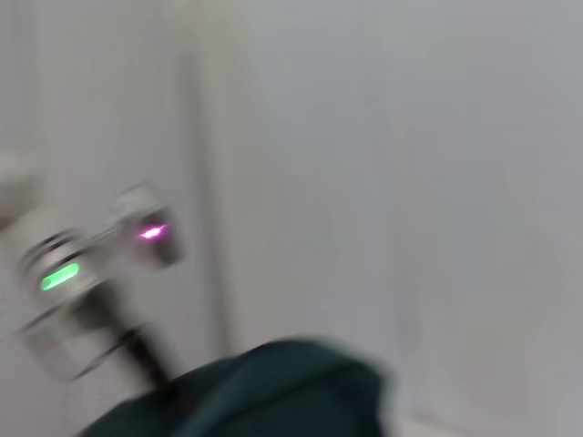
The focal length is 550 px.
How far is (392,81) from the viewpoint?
26.02 inches

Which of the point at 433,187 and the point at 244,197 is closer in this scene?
the point at 433,187

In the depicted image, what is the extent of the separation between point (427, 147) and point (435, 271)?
0.146 m

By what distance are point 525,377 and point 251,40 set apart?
2.175 ft

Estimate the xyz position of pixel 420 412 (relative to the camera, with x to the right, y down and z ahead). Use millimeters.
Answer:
(158, 249, 718)

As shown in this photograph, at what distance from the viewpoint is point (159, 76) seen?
1.204m

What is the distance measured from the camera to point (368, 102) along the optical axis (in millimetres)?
703

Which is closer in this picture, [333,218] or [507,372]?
[507,372]

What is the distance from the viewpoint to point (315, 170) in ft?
2.726

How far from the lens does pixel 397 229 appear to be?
694 millimetres

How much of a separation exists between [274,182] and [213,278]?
0.453 metres

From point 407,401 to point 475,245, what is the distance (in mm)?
259

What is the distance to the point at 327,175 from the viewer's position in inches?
31.68

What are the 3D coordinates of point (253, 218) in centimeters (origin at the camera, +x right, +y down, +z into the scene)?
(-8.3, -0.2, 103.3)

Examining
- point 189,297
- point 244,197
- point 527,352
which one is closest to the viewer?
point 527,352

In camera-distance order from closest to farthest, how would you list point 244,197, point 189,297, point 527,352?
point 527,352 → point 244,197 → point 189,297

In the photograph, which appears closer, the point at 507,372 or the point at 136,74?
the point at 507,372

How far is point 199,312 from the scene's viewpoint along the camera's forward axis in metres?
1.321

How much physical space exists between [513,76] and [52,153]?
38.42 inches

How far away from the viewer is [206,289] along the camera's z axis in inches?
51.78

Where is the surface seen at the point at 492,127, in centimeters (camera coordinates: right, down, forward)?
(19.3, -9.3, 55.1)

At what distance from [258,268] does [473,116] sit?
1.889 ft

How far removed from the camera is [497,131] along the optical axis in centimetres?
54.7
